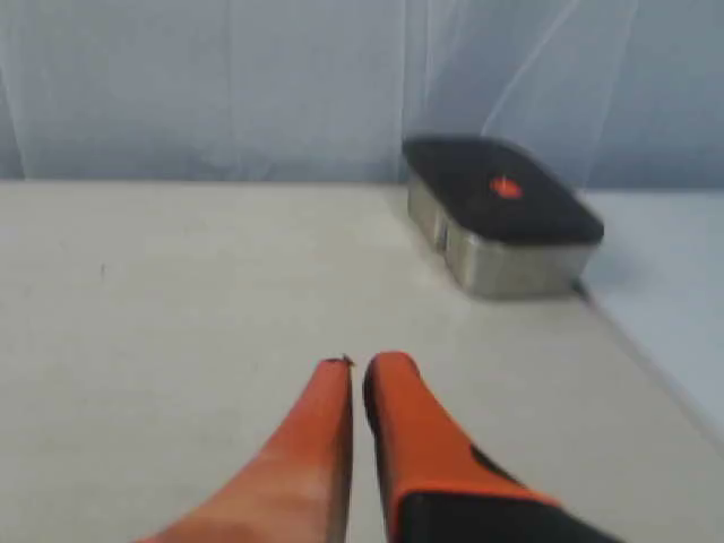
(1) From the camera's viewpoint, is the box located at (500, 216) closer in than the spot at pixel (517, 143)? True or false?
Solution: true
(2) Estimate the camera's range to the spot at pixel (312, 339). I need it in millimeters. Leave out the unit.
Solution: 433
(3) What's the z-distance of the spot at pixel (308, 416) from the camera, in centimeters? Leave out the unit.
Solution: 9.1
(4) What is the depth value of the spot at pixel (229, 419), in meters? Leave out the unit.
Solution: 0.357
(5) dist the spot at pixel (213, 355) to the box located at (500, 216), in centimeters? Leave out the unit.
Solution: 27.2
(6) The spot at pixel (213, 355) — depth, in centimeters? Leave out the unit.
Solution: 40.6
